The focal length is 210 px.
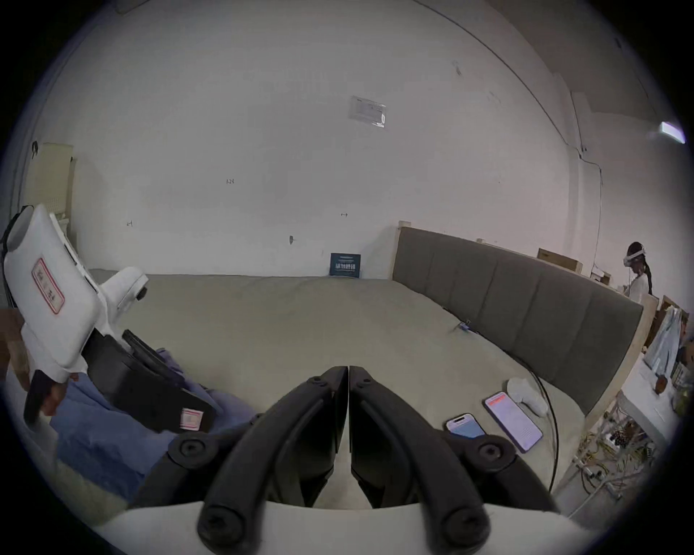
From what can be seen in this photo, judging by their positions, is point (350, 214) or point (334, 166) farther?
point (350, 214)

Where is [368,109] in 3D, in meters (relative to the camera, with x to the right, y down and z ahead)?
(0.120, -0.953, 0.906)

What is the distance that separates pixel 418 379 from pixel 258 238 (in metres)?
0.92

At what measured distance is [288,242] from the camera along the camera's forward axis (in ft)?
3.35

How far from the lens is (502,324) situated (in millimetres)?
485

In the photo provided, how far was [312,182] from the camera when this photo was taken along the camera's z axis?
0.96 m

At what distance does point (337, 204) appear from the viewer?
40.96 inches

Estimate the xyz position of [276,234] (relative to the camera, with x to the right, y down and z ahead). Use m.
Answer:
(-0.359, -0.219, 0.986)

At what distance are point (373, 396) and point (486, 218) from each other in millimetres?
1888

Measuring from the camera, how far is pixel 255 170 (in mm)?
848

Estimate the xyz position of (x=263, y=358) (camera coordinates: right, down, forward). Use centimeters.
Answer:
(-18.8, 18.0, 41.3)

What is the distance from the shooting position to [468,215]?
1362mm

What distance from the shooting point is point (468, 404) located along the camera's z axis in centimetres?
32.3

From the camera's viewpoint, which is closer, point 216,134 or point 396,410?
point 396,410

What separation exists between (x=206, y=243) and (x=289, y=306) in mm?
610

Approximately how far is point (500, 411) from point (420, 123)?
57.93 inches

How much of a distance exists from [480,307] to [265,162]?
3.606 ft

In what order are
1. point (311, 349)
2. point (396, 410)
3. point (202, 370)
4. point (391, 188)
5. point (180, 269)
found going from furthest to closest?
point (391, 188) → point (180, 269) → point (311, 349) → point (202, 370) → point (396, 410)

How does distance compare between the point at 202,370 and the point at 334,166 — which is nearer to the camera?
the point at 202,370

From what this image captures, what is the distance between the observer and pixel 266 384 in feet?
1.13

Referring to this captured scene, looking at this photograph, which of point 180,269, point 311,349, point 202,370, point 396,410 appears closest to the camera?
point 396,410

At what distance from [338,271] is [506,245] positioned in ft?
5.76

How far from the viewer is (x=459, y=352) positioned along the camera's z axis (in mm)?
481
